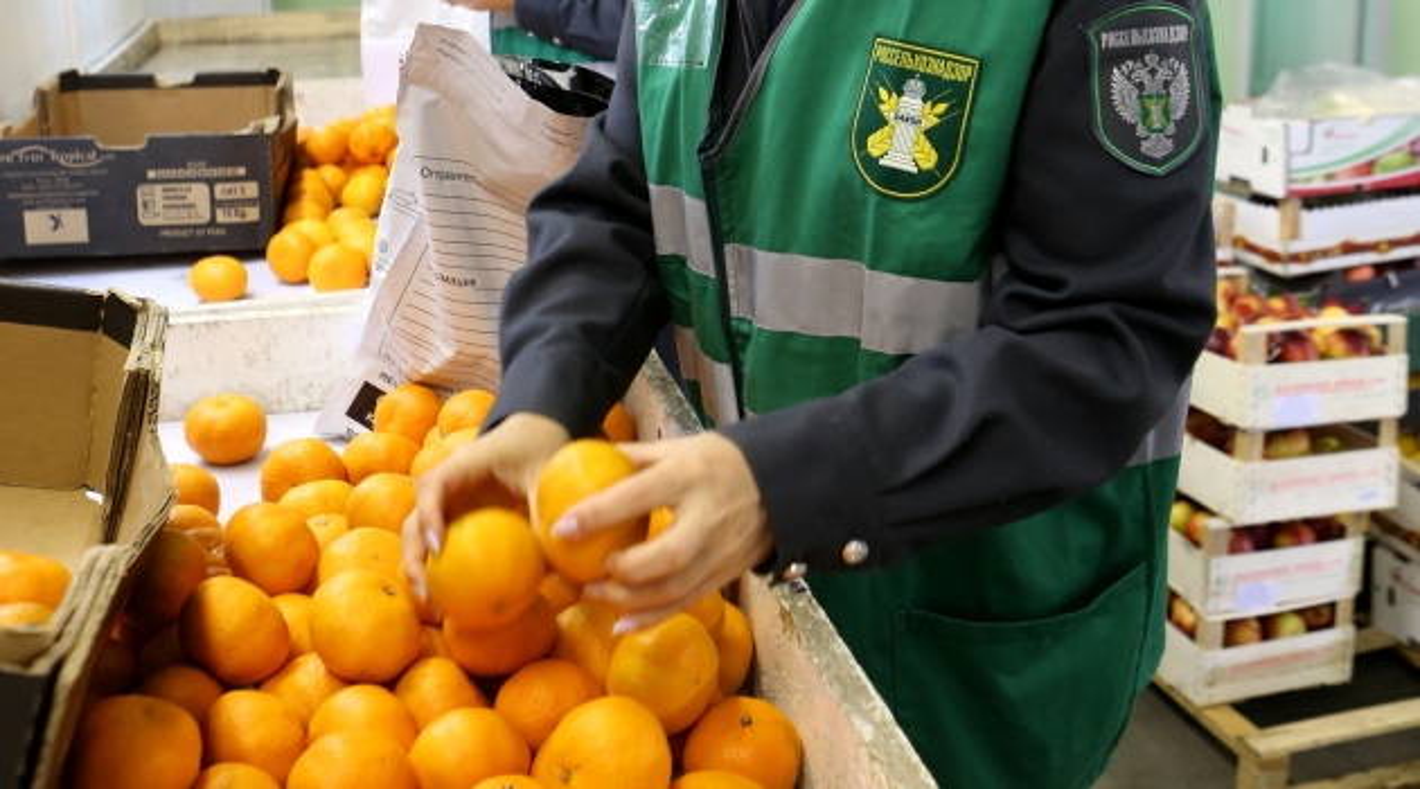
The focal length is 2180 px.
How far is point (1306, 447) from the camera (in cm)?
380.9
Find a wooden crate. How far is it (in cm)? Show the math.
Position in the image: (1292, 476)
Opposite edges: (1179, 483), (1398, 472)
Size in pixels = sqrt((1398 - 1179)**2 + (483 - 472)**2) = 219 px
True size ~ 37.7 cm
Depth = focal length * true size / size in pixels = 2180 * 37.7 / 219 = 375.3 cm
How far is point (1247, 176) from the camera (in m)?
4.332
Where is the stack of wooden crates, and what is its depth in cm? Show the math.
Position in the image: (1276, 503)
Opposite edges: (1227, 702), (1335, 318)
Size in pixels = sqrt((1335 - 1227)**2 + (702 - 318)**2) = 399 px
True size ~ 69.0 cm
Depth = focal length * true size / size in pixels = 2180 * 69.0 / 399 = 377.0 cm
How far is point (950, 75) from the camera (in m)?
2.063
